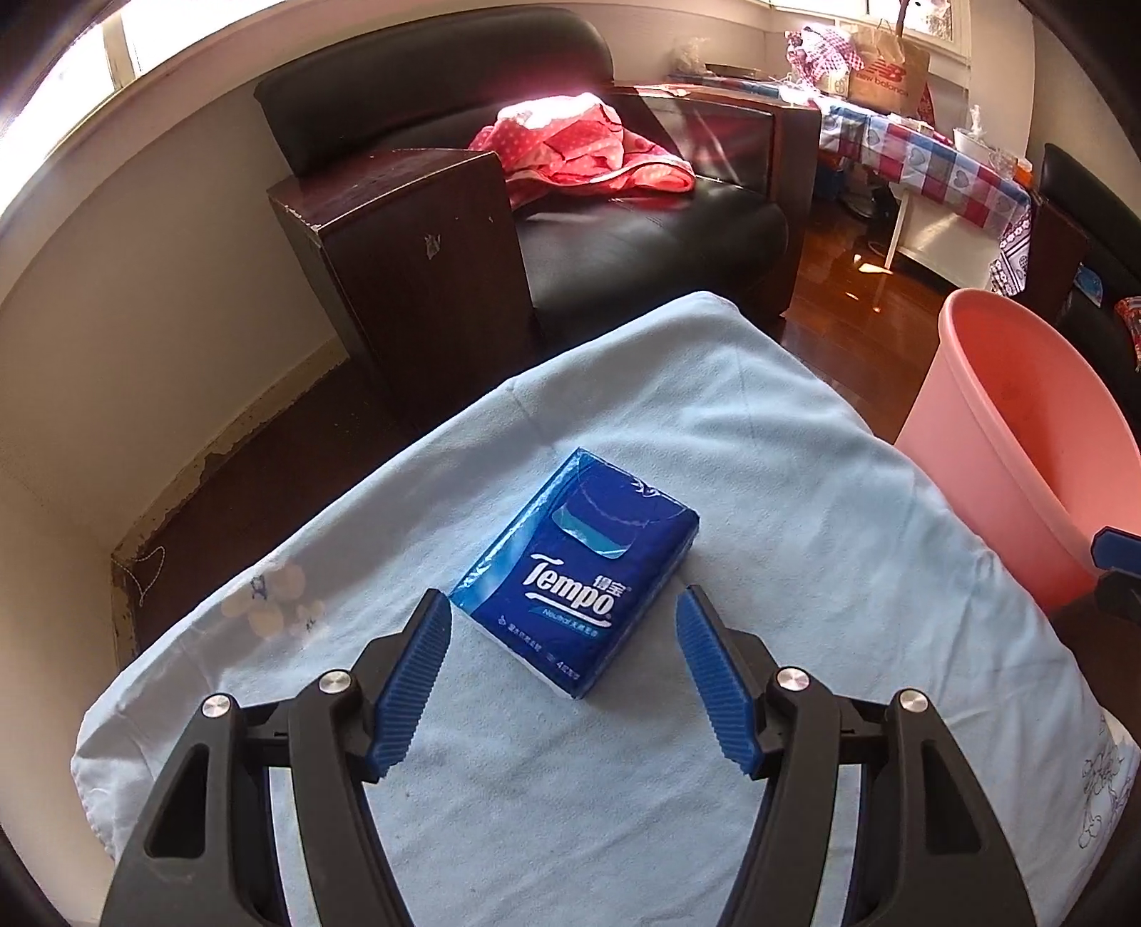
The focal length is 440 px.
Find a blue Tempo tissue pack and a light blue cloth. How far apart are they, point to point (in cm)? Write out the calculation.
Blue Tempo tissue pack: at (580, 564), depth ≈ 13.9 cm
Light blue cloth: at (784, 484), depth ≈ 17.3 cm
Offset in the image plane ≈ 9.3 cm
Depth offset = 17.3 - 13.9 = 3.4 cm
Distance = √(offset in the image plane² + depth offset²) = √(9.3² + 3.4²) = 9.9 cm
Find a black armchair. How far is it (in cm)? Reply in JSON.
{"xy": [642, 229], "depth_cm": 55.5}
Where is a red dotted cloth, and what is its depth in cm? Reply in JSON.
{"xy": [585, 150], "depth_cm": 62.2}
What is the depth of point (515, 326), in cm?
46.9
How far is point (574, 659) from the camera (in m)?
0.125
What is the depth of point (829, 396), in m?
0.190
